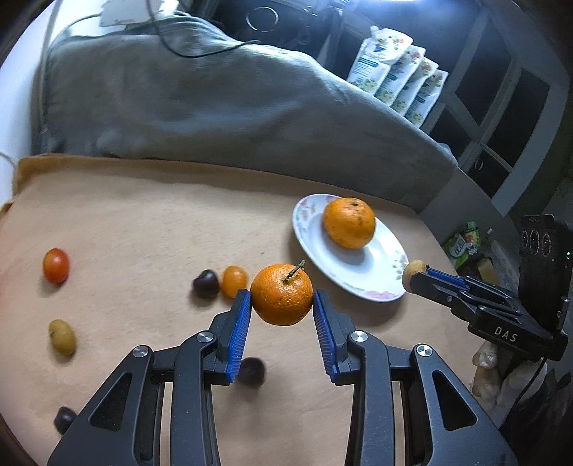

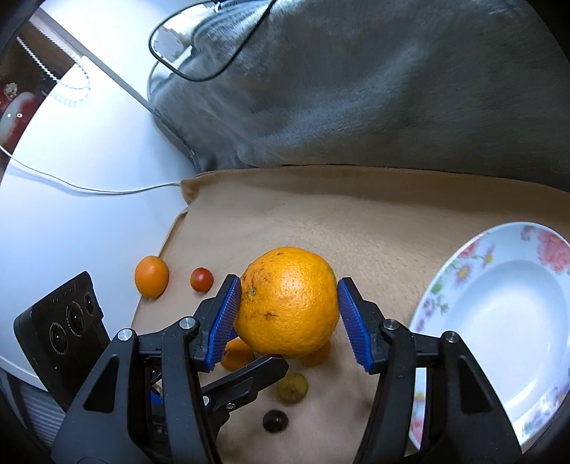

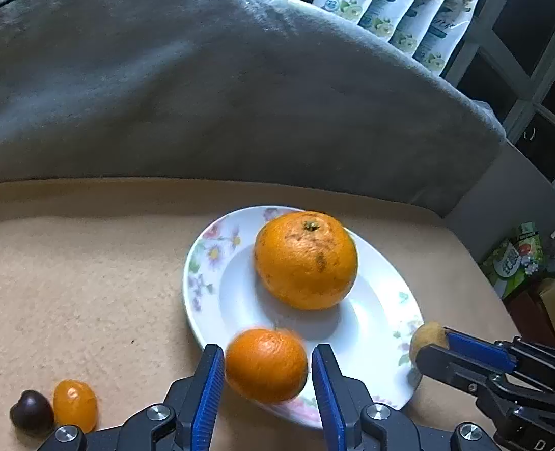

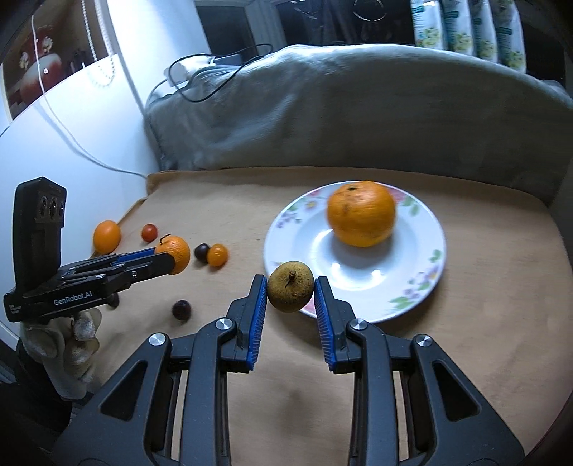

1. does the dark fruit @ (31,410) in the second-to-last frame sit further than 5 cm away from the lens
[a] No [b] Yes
b
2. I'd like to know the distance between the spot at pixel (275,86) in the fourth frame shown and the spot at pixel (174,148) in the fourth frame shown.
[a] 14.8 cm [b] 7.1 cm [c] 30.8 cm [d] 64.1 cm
c
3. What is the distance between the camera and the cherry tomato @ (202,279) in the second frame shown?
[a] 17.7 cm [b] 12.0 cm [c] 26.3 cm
c
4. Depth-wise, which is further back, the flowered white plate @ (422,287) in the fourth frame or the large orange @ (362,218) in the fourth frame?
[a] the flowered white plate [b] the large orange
b
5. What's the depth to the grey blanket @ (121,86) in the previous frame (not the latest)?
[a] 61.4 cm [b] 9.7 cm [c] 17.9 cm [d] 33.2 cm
c
